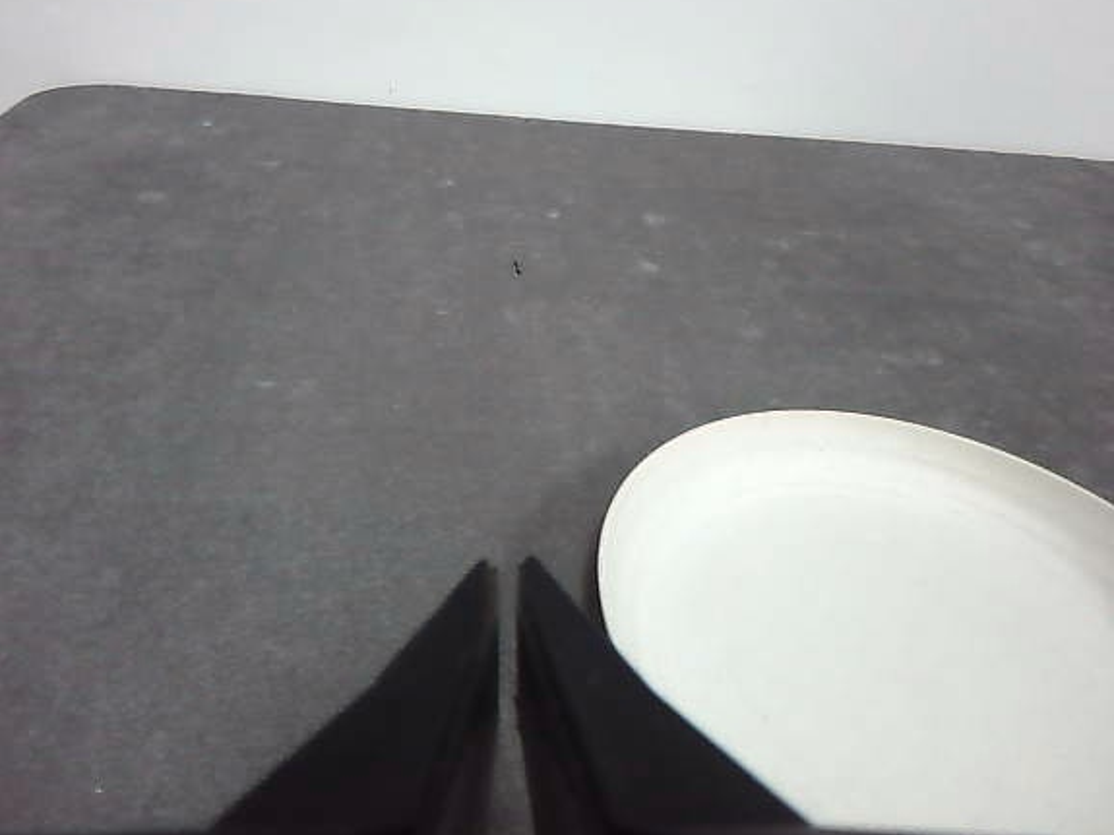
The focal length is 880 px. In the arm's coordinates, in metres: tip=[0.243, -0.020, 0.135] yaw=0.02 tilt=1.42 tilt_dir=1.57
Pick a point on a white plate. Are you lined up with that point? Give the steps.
White plate: at (861, 626)
Spot straight below the gripper: below the picture
Error right in the picture: about 0.120 m
Error up in the picture: about 0.115 m
Picture right, in the arm's axes = (cos(yaw), sin(yaw)) = (cos(0.02), sin(0.02)) = (1.000, 0.020)
Picture up, in the arm's axes = (-sin(yaw), cos(yaw)) = (-0.020, 1.000)
Move = error right * picture right + error up * picture up = 0.120 * (1.000, 0.020) + 0.115 * (-0.020, 1.000) = (0.118, 0.117) m
New position = tip + move = (0.243, -0.020) + (0.118, 0.117) = (0.361, 0.097) m
Distance to move = sqrt(0.118^2 + 0.117^2) = 0.166 m
Lined up (within 0.02 m)? 0.166 >= 0.02, so no
